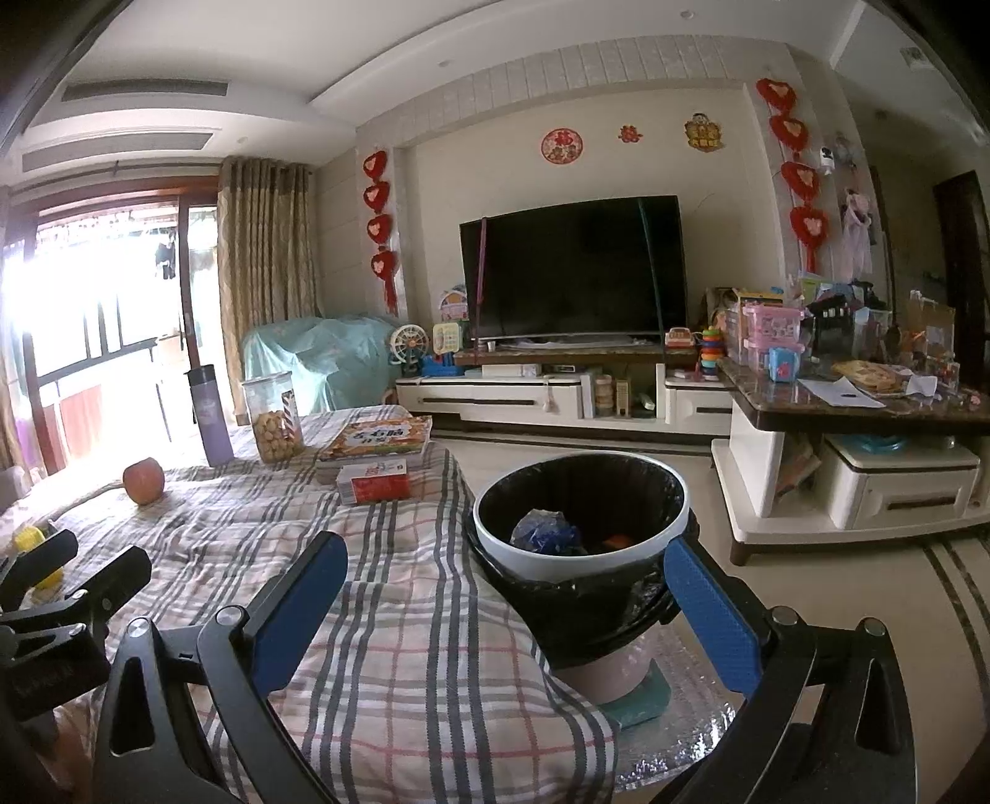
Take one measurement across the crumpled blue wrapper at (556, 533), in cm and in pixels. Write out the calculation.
Physical size ≈ 5.5 cm
Endpoints: (514, 528), (581, 536)
Apparent size = √((581 − 514)² + (536 − 528)²) = 67 px
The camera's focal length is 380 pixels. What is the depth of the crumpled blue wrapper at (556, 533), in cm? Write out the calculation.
Depth = focal length × physical size ÷ apparent size = 380 × 5.5 ÷ 67 = 31.2 cm
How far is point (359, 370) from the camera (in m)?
2.098
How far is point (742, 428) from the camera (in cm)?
109.2
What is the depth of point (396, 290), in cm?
239.9
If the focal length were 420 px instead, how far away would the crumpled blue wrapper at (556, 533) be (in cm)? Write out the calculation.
Depth = focal length × physical size ÷ apparent size = 420 × 5.5 ÷ 67 = 34.5 cm
